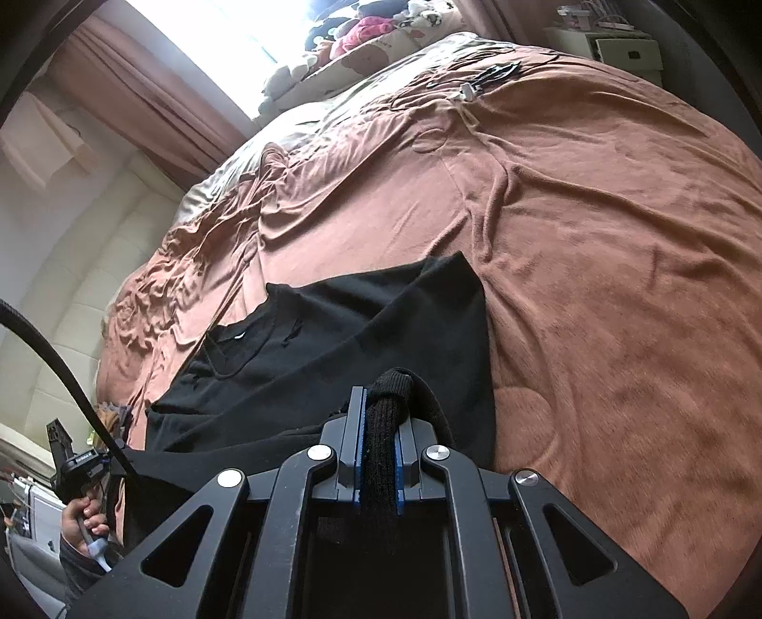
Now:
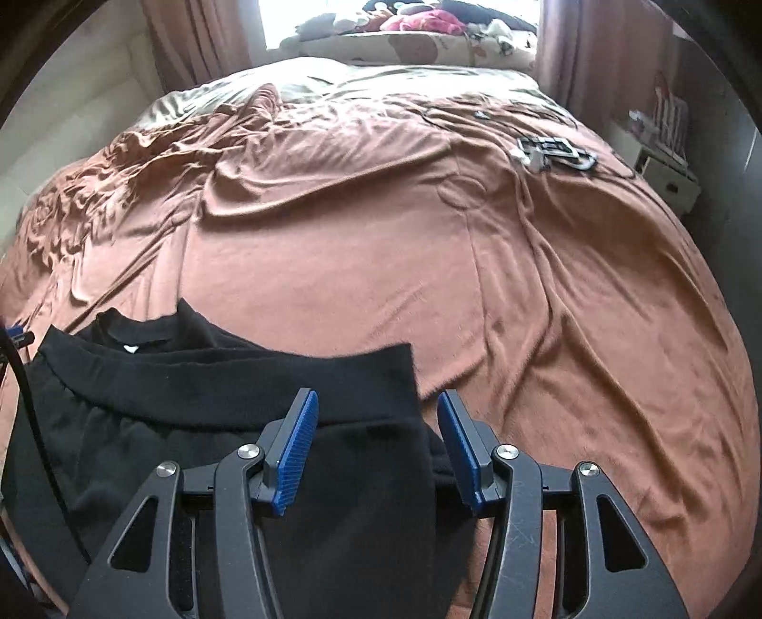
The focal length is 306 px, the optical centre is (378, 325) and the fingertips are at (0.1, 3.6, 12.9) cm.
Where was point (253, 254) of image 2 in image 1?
[310, 242]
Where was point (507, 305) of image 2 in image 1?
[476, 184]
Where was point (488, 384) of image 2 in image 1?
[472, 227]
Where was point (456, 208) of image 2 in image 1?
[429, 152]
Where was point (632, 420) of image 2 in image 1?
[609, 204]
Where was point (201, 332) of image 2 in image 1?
[288, 291]
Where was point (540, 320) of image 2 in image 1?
[498, 179]
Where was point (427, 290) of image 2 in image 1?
[421, 203]
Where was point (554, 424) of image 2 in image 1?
[532, 229]
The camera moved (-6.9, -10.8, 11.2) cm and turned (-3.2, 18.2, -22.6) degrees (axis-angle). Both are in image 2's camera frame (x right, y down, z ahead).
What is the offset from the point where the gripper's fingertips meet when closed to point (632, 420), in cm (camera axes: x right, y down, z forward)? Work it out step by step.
Same point in image 1: (609, 204)
Lens distortion: too large to triangulate
Depth by eye ≈ 14.8 cm
Right of the camera ≈ 17.5 cm
Down from the camera ≈ 6.6 cm
Offset = (right, down, depth) - fingertips = (17.5, 6.6, 14.8) - (0.1, 3.6, 12.9) = (17.4, 3.0, 1.9) cm
Between the fingers? no
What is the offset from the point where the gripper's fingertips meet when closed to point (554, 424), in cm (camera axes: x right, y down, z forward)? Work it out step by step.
Same point in image 1: (532, 229)
Lens distortion: too large to triangulate
Depth by eye ≈ 16.1 cm
Right of the camera ≈ 11.0 cm
Down from the camera ≈ 6.2 cm
Offset = (right, down, depth) - fingertips = (11.0, 6.2, 16.1) - (0.1, 3.6, 12.9) = (10.9, 2.6, 3.2) cm
Between the fingers? no
